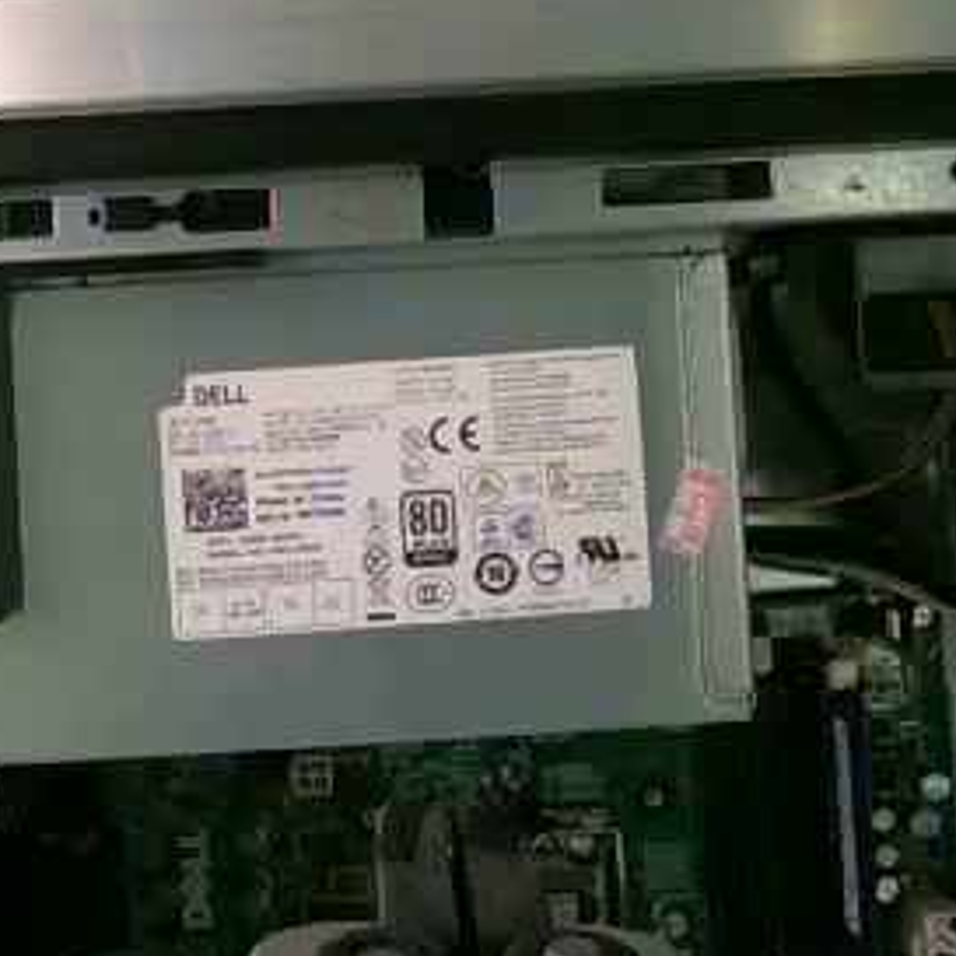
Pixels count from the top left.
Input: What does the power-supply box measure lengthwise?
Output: 4.5 in.
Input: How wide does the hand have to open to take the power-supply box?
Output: 3.0 in.
